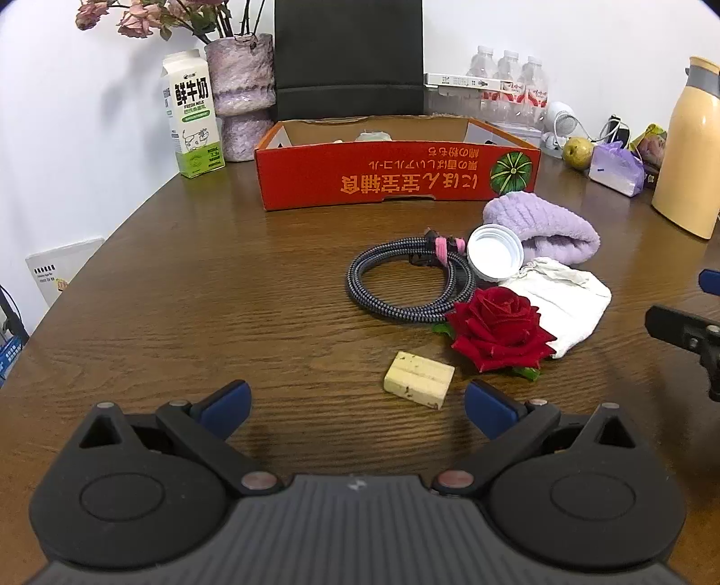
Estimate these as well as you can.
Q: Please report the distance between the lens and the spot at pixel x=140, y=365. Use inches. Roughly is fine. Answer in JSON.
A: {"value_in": 7}
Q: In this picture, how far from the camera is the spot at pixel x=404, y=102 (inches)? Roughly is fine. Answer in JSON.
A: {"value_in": 20}
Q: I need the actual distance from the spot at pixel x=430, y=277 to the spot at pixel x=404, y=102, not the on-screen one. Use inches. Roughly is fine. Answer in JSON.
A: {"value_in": 17}
